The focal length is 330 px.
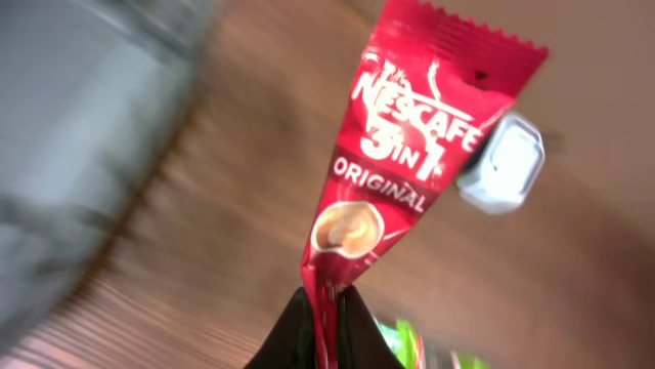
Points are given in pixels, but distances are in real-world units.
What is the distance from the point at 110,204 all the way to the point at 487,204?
54.3 centimetres

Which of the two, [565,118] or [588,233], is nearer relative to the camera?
[565,118]

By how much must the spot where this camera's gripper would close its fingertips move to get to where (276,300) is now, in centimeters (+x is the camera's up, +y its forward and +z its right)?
(-10.8, 31.2, -6.2)

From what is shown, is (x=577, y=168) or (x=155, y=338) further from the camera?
(x=577, y=168)

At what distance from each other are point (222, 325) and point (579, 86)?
23.58 inches

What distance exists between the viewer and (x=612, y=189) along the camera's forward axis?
0.66 meters

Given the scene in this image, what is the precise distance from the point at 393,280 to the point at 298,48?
1.190ft

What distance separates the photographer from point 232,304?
388 mm

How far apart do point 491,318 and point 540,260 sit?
0.16 m

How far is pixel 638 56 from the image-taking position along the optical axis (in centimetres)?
42.4

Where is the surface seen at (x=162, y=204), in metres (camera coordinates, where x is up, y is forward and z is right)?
(-0.022, 0.379, -0.190)

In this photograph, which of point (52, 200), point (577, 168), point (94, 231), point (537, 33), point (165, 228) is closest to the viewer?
point (52, 200)

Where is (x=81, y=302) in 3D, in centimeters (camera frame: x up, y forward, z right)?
(-11.9, 33.3, -25.1)

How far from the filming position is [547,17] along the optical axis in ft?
1.41

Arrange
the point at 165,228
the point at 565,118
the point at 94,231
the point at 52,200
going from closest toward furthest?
the point at 52,200 < the point at 94,231 < the point at 165,228 < the point at 565,118

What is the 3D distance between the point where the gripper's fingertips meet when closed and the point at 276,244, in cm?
33.4

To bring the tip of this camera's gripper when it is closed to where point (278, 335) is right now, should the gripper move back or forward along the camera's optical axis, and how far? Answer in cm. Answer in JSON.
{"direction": "back", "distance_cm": 3.0}

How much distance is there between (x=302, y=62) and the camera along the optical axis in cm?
48.5

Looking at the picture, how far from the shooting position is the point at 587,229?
2.175 feet

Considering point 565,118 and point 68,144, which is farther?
point 565,118

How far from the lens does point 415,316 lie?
477 mm

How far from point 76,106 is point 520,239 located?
2.212 feet

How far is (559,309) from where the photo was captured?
23.26 inches

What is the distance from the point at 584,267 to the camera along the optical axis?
2.097 ft

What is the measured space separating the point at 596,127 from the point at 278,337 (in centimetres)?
67.6

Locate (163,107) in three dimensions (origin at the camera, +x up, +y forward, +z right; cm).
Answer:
(9.1, 38.7, -19.3)

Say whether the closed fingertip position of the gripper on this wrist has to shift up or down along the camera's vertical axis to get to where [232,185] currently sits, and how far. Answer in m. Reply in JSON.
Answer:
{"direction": "up", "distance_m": 0.034}
